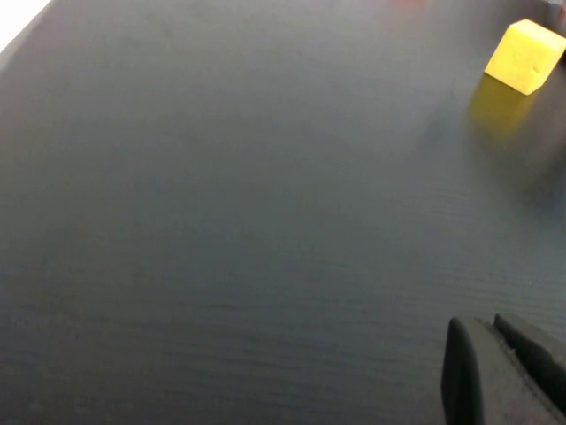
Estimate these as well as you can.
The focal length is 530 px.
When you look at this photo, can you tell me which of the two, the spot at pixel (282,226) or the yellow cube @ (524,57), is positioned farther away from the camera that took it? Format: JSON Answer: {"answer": "yellow cube @ (524,57)"}
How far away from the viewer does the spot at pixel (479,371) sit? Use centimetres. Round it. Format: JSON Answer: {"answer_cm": 9}
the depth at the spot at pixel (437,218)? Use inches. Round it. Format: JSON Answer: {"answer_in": 11}
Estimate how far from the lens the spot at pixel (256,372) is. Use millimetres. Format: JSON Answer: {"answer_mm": 201}
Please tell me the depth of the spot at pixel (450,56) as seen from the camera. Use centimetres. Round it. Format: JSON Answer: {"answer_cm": 41}
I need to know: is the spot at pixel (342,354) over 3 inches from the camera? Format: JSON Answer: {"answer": true}
